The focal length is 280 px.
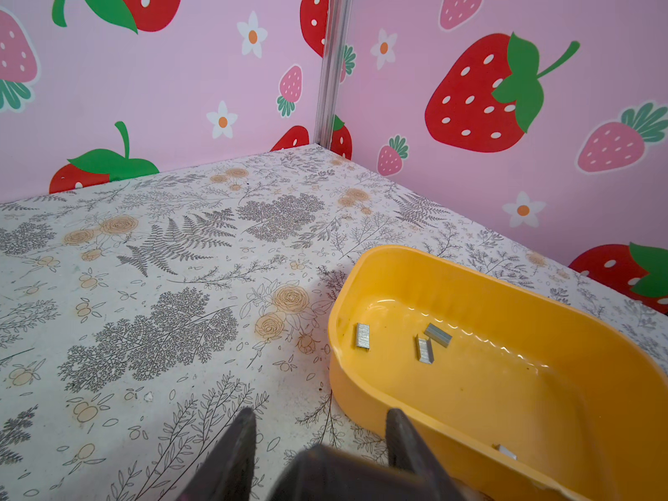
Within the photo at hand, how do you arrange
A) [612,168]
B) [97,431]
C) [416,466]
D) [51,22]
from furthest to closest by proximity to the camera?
1. [612,168]
2. [51,22]
3. [97,431]
4. [416,466]

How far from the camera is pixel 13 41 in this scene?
1.046 ft

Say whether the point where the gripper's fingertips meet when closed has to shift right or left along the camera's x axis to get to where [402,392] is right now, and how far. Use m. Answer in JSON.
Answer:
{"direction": "right", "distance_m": 0.063}

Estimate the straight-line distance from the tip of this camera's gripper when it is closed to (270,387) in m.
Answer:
0.148

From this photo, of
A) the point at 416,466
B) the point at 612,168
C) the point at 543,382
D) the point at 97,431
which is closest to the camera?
the point at 416,466

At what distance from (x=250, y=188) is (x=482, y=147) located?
42.4 cm

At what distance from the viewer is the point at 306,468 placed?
0.194ft

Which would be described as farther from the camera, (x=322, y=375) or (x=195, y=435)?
(x=322, y=375)

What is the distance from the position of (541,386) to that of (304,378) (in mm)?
222

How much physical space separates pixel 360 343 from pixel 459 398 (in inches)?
3.70

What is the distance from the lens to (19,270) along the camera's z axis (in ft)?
0.869

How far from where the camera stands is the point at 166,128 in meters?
0.475

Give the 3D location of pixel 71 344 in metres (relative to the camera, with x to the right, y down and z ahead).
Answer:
(-0.218, 0.072, 0.220)

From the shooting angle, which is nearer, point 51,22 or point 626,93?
point 51,22

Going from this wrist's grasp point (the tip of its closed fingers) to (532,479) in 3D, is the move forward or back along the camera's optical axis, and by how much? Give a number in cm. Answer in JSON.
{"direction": "forward", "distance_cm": 5.2}

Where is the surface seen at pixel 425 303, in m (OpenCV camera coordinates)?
(0.098, 0.054, 0.307)

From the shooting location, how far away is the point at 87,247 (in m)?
0.305

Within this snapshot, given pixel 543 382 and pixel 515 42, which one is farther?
pixel 515 42

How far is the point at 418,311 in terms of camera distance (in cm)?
31.0

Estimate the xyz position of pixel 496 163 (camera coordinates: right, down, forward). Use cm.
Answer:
(29.3, -14.7, 52.6)

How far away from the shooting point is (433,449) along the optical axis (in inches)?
6.58

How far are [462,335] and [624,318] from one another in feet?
0.836

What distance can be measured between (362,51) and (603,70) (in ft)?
1.362

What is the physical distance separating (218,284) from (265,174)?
28.0cm

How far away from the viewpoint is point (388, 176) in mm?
683

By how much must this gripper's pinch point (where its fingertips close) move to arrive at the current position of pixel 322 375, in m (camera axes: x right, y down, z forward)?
(-0.006, 0.047, 0.147)

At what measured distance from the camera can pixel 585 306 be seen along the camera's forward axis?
15.02 inches
